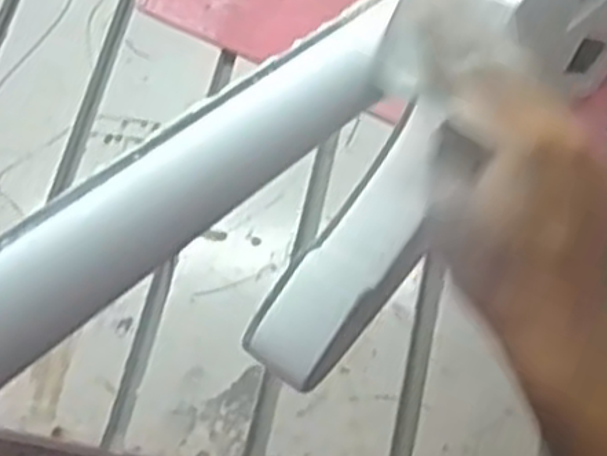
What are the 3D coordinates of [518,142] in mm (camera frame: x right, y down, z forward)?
(84, -33, 359)

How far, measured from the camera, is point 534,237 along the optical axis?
0.361 m

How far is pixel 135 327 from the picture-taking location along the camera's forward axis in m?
0.749

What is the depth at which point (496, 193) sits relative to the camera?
364mm

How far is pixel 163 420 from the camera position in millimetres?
720

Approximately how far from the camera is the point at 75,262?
0.911ft

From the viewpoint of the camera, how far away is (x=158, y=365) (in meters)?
0.733

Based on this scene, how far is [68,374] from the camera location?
740mm

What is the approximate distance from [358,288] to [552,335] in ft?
0.443

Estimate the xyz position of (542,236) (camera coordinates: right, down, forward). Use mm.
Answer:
(94, 3, 360)

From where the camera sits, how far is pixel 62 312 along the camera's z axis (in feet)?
0.925

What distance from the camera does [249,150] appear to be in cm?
33.1

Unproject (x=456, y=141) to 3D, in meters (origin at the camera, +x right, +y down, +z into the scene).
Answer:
(0.064, -0.036, 0.383)
